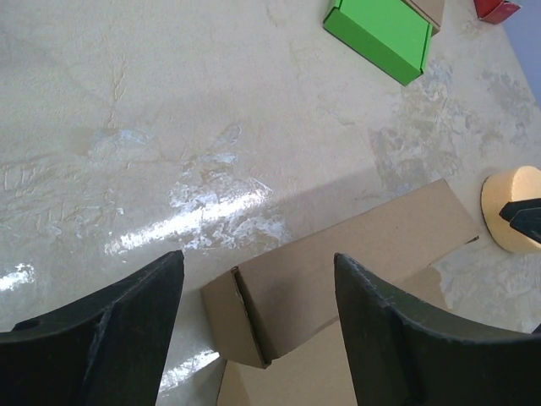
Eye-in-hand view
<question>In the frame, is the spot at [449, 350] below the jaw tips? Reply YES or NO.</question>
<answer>YES</answer>
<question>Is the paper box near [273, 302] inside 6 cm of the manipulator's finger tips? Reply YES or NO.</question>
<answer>YES</answer>
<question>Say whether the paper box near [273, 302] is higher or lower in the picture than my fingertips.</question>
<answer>lower</answer>
